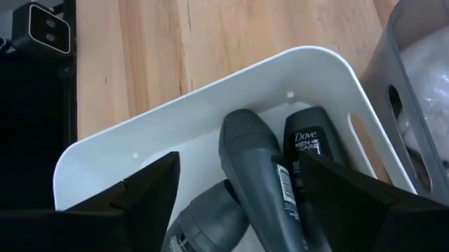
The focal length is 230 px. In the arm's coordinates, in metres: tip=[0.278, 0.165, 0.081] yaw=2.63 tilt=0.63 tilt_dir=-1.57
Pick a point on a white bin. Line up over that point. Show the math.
White bin: pixel (306, 74)
Going straight down, the gripper lands at: (256, 164)
Error right in the picture ≈ 0.031 m
Error up in the picture ≈ 0.055 m
Picture right, in the arm's axes = (cos(yaw), sin(yaw)) = (cos(2.63), sin(2.63)) = (-0.872, 0.490)
Picture up, in the arm's axes = (-sin(yaw), cos(yaw)) = (-0.490, -0.872)
Move = error right × picture right + error up × picture up = 0.031 × (-0.872, 0.490) + 0.055 × (-0.490, -0.872) = (-0.054, -0.033) m
Target = tip + move = (0.278, 0.165) + (-0.054, -0.033) = (0.224, 0.132) m
Distance to move = √((-0.054)² + (-0.033)²) = 0.063 m
Lined up already (within 0.02 m)? 0.063 ≥ 0.02, so no
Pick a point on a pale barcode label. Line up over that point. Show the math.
Pale barcode label: pixel (284, 176)
Going straight down, the gripper lands at: (256, 164)
Error right in the picture ≈ 0.015 m
Error up in the picture ≈ -0.008 m
Picture right, in the arm's axes = (cos(yaw), sin(yaw)) = (cos(2.63), sin(2.63)) = (-0.872, 0.490)
Picture up, in the arm's axes = (-sin(yaw), cos(yaw)) = (-0.490, -0.872)
Move = error right × picture right + error up × picture up = 0.015 × (-0.872, 0.490) + (-0.008) × (-0.490, -0.872) = (-0.009, 0.014) m
Target = tip + move = (0.278, 0.165) + (-0.009, 0.014) = (0.269, 0.179) m
Distance to move = √((-0.009)² + 0.014²) = 0.017 m
Lined up already (within 0.02 m)? 0.017 < 0.02, so yes
